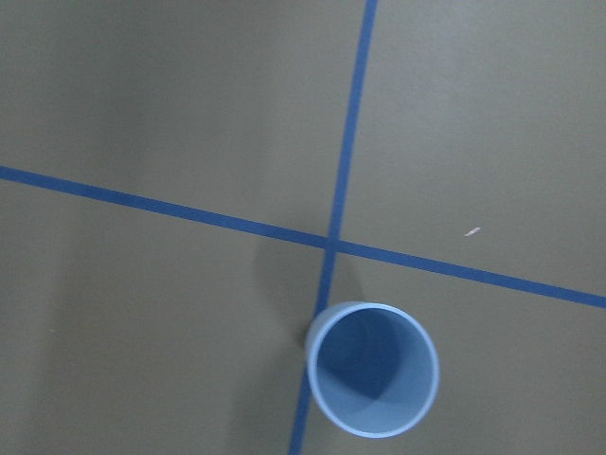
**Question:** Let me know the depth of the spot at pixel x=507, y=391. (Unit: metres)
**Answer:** Its depth is about 0.387 m.

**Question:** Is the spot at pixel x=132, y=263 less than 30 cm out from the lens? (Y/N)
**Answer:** N

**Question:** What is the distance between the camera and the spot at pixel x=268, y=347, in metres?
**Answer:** It's about 0.370 m away.

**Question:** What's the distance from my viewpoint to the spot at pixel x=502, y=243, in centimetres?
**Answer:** The spot at pixel x=502, y=243 sits about 39.8 cm away.

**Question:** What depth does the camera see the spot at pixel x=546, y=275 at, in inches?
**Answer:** Around 15.7 in.

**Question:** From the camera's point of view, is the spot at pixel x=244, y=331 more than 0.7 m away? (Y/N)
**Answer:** N

